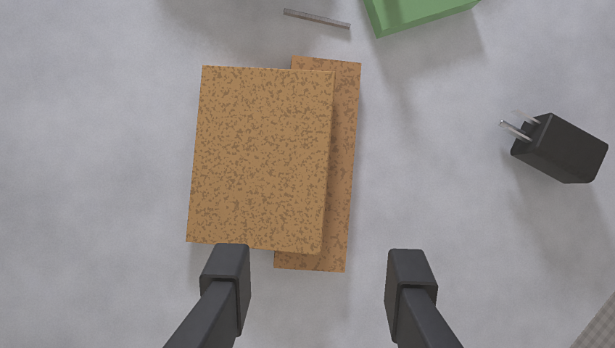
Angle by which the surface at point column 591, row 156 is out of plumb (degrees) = 90
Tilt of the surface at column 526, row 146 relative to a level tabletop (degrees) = 90
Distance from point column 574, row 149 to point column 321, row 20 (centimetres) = 17.9
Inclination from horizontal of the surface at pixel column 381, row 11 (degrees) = 0
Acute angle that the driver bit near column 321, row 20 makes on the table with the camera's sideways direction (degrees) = 11
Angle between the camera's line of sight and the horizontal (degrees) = 84
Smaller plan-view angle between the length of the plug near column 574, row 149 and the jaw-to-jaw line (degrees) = 25
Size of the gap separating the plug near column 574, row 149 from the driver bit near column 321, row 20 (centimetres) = 11.7
